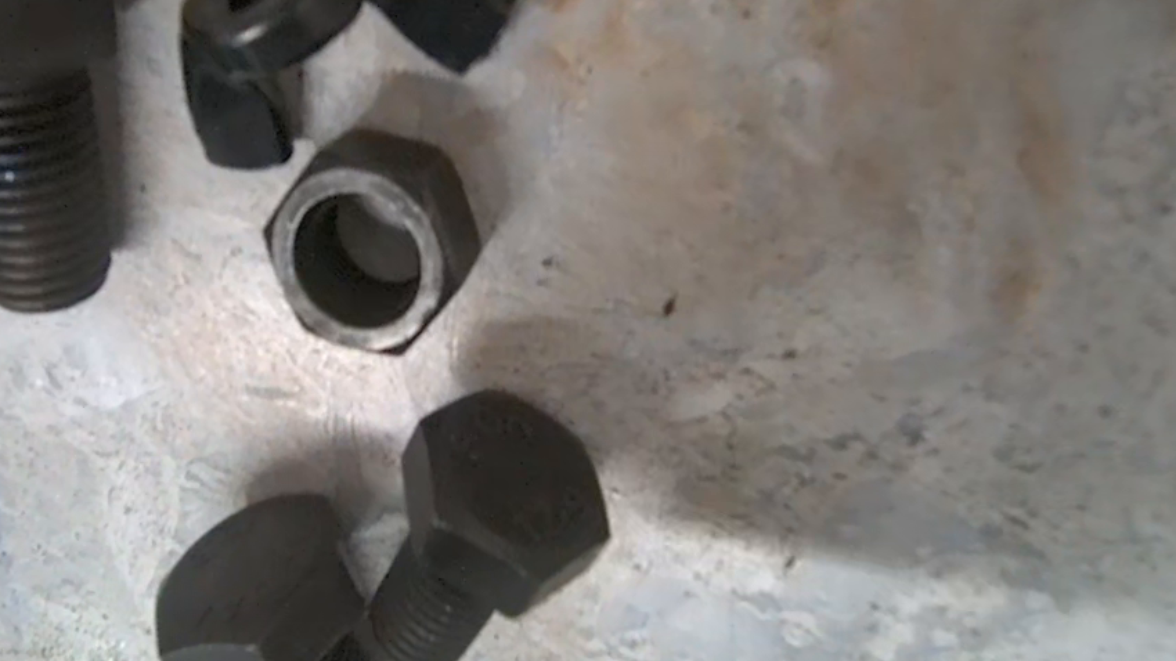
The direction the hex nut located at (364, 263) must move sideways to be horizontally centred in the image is right.
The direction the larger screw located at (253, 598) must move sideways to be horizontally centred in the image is right.
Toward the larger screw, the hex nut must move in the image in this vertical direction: down.
